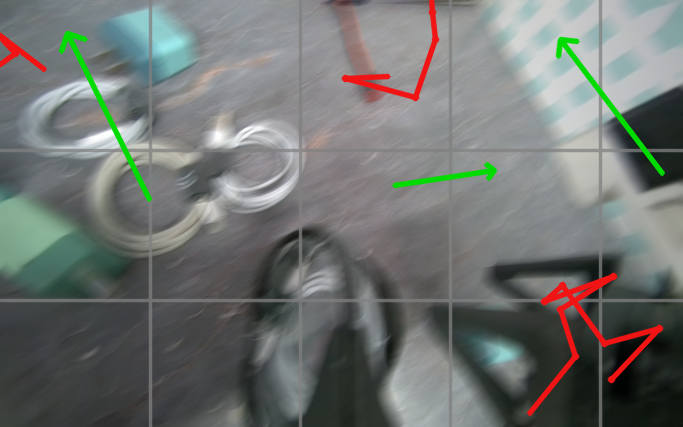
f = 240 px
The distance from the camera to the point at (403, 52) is 33 centimeters.
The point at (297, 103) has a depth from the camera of 24 centimeters.
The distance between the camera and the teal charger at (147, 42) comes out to 18 centimeters.
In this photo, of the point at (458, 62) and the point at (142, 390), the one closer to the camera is the point at (142, 390).
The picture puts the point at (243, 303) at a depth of 17 centimeters.
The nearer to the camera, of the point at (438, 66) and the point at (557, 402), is the point at (557, 402).
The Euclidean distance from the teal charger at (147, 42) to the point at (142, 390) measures 22 centimeters.
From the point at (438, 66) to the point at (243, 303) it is 38 centimeters.
